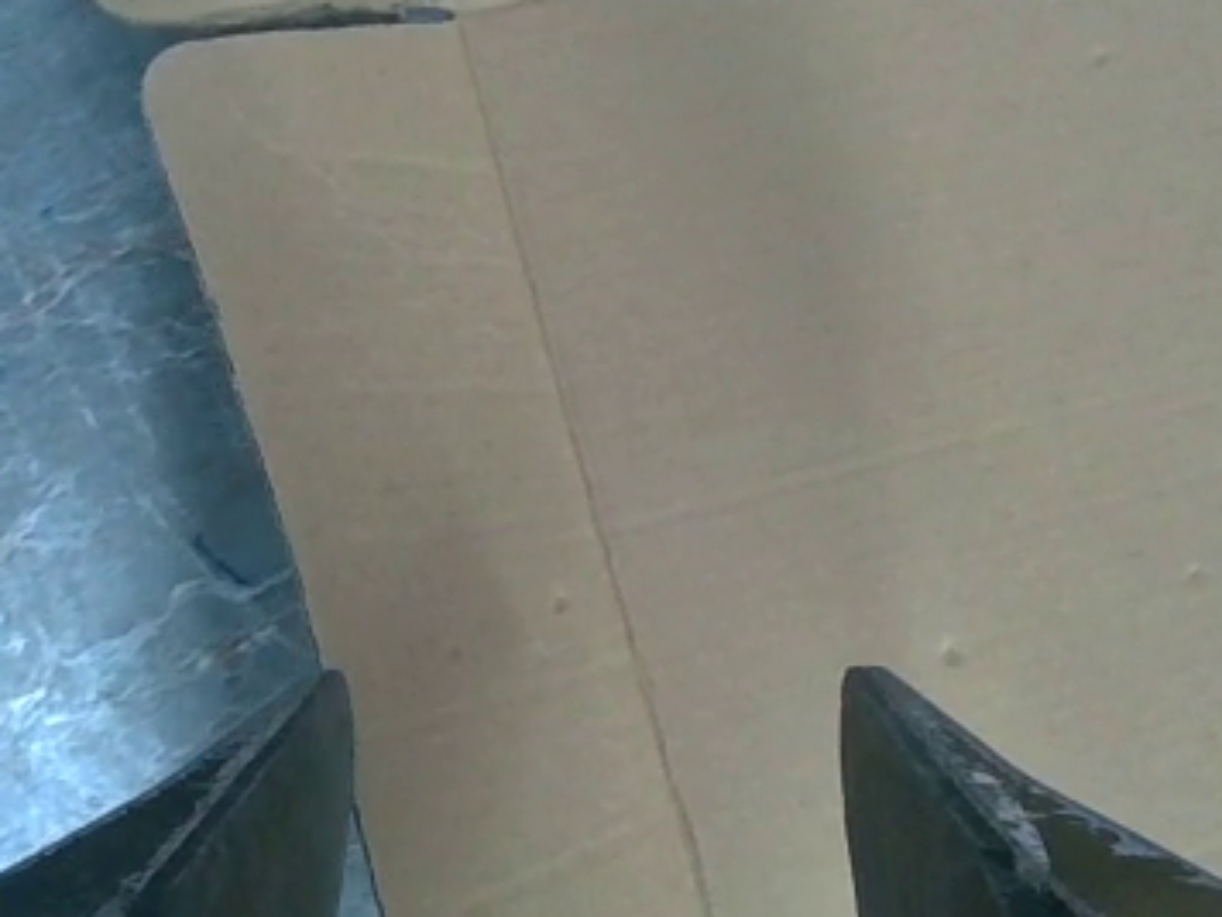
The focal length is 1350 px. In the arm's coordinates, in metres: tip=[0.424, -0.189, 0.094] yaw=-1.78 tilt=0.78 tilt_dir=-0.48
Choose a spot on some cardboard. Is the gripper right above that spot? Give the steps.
Cardboard: pixel (1103, 300)
Where the gripper would land: (515, 629)
Error right in the image: about 0.102 m
Error up in the image: about 0.046 m
Image right, in the arm's axes = (cos(yaw), sin(yaw)) = (cos(-1.78), sin(-1.78)) = (-0.208, -0.978)
Image up, in the arm's axes = (-sin(yaw), cos(yaw)) = (0.978, -0.208)
Move = error right * image right + error up * image up = 0.102 * (-0.208, -0.978) + 0.046 * (0.978, -0.208) = (0.024, -0.109) m
Goal = tip + move = (0.424, -0.189) + (0.024, -0.109) = (0.448, -0.298) m
Distance to move = sqrt(0.024^2 + (-0.109)^2) = 0.112 m
Lined up (within 0.02 m)? 0.112 >= 0.02, so no
